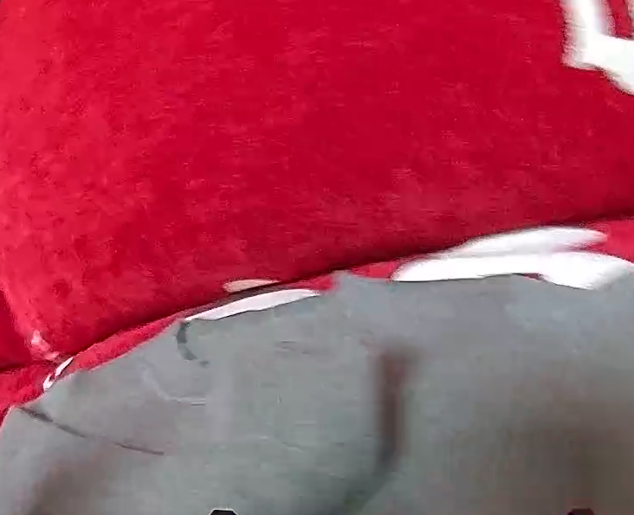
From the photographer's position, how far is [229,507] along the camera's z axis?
0.689 ft

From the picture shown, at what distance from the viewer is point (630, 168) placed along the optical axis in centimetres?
24.5

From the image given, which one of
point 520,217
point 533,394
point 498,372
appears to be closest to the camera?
point 533,394

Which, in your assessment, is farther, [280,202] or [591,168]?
[280,202]

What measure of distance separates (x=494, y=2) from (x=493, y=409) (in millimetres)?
186

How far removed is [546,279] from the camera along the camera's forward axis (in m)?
0.26

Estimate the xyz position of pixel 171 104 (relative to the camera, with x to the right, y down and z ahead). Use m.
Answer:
(-0.085, -0.092, 0.295)

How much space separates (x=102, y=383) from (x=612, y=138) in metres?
0.36

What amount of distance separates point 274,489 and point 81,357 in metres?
0.32

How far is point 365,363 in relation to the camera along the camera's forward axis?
25.1 centimetres

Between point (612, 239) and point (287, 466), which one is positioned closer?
point (287, 466)

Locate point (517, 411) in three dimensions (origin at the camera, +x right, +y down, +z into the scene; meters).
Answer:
(0.072, 0.054, 0.175)

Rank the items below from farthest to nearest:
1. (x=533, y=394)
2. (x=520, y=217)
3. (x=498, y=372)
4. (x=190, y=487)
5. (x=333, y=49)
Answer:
(x=520, y=217)
(x=333, y=49)
(x=190, y=487)
(x=498, y=372)
(x=533, y=394)

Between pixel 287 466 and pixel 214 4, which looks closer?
pixel 287 466

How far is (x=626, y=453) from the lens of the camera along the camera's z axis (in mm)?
138

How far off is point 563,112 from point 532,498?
184 mm

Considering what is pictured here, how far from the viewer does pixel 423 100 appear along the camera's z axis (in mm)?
256

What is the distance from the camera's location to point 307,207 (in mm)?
310

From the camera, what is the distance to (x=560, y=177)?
0.855ft

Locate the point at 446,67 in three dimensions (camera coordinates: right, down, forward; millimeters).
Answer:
(59, -95, 244)

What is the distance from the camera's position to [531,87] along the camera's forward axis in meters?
0.24

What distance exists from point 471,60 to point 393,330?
0.14 metres

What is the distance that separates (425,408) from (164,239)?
0.713 ft
